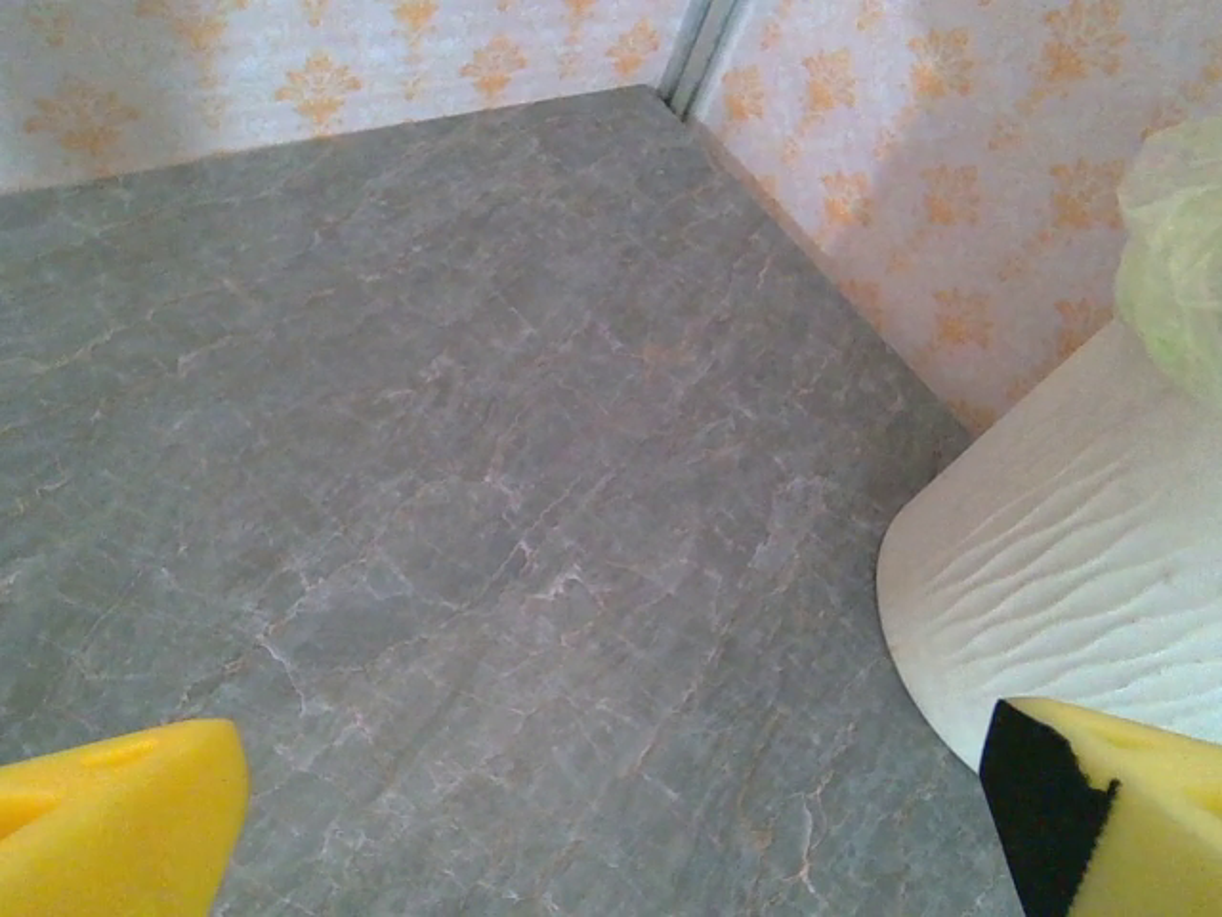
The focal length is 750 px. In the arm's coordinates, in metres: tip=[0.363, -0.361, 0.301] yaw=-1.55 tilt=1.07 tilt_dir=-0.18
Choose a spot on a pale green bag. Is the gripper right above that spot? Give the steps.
Pale green bag: at (1169, 281)
Spot straight below the gripper: (400, 891)
Gap right in the image: about 0.231 m
Gap up in the image: about 0.185 m
Image right, in the arm's axes = (cos(yaw), sin(yaw)) = (cos(-1.55), sin(-1.55)) = (0.021, -1.000)
Image up, in the arm's axes = (-sin(yaw), cos(yaw)) = (1.000, 0.021)
Move = gap right * image right + gap up * image up = 0.231 * (0.021, -1.000) + 0.185 * (1.000, 0.021) = (0.190, -0.227) m
Goal = tip + move = (0.363, -0.361) + (0.190, -0.227) = (0.553, -0.588) m
Length of the move = sqrt(0.190^2 + (-0.227)^2) = 0.296 m
Lined up (within 0.02 m)? 0.296 >= 0.02, so no
